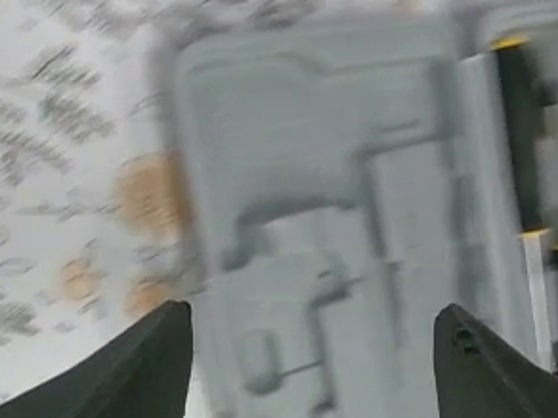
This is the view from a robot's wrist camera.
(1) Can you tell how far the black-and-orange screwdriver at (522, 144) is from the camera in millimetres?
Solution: Approximately 306 mm.
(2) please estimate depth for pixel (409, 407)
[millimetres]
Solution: Its depth is about 309 mm.
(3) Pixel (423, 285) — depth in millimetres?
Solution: I'd say 305 mm.
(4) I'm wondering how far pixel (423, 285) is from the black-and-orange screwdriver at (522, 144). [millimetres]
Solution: Roughly 72 mm.
